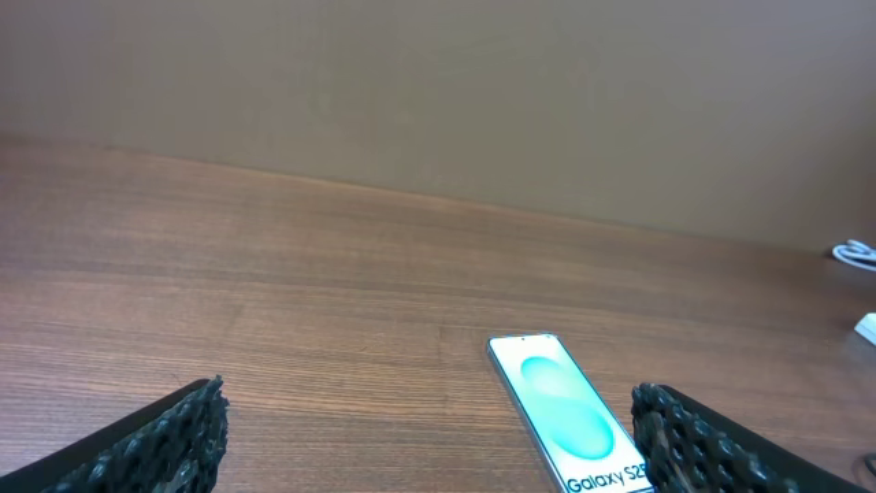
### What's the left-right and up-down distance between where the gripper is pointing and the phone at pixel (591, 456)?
right by 10.2 centimeters and down by 18.2 centimeters

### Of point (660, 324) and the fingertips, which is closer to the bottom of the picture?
the fingertips

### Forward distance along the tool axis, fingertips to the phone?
approx. 13.2 centimeters

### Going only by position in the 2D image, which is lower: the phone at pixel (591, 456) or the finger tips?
the phone at pixel (591, 456)

